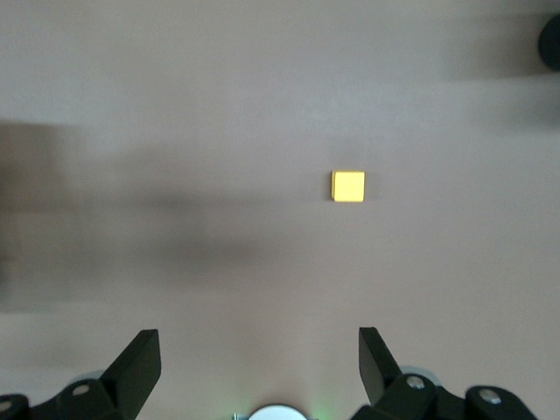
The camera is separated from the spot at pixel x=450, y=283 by 65.2 centimetres.
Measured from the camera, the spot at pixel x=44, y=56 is 60.0 centimetres away.
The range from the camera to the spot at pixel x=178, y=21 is 58.2 centimetres.
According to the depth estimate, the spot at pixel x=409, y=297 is 66.1 centimetres from the camera.
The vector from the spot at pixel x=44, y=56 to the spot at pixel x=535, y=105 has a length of 87.3 centimetres.
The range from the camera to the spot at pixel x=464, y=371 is 68.6 centimetres.
